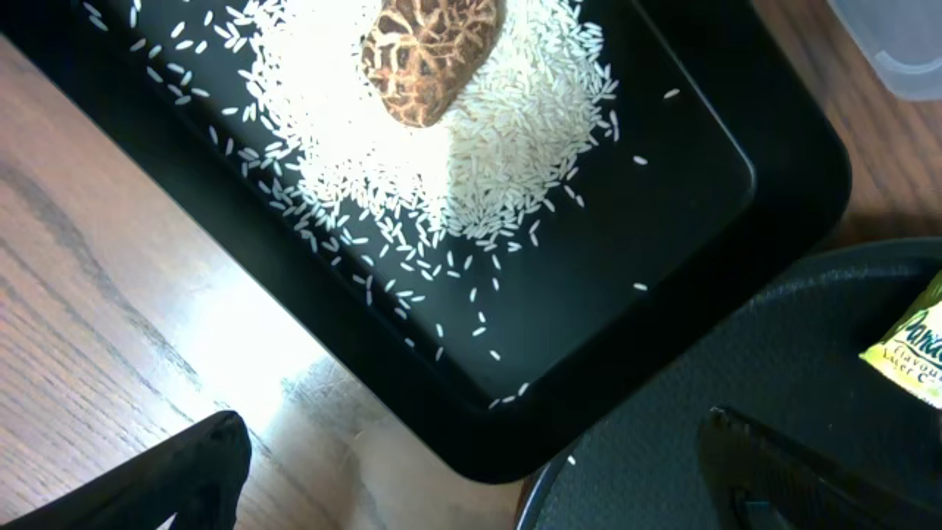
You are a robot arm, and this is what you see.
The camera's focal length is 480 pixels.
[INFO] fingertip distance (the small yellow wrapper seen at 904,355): 23 cm
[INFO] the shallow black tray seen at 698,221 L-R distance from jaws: 10 cm to the right
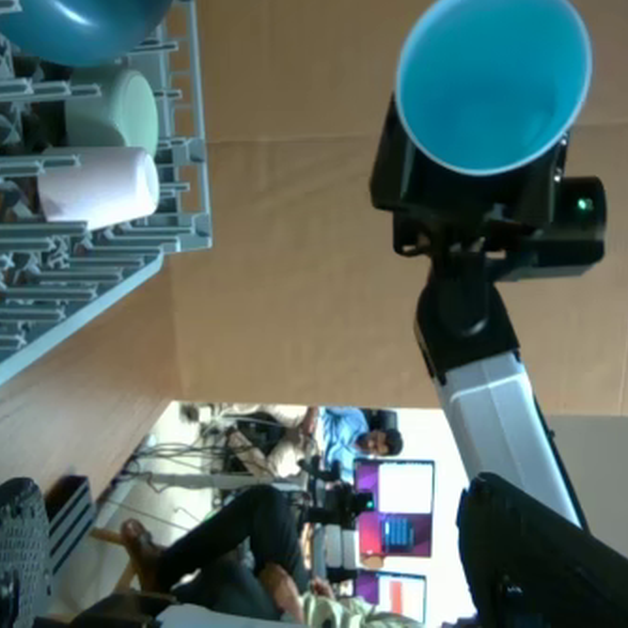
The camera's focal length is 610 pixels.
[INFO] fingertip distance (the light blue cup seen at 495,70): 25 cm
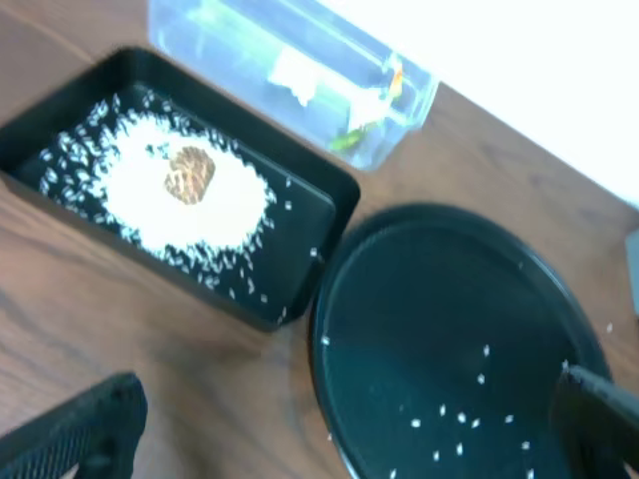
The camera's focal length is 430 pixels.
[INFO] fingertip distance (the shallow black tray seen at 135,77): 44 cm
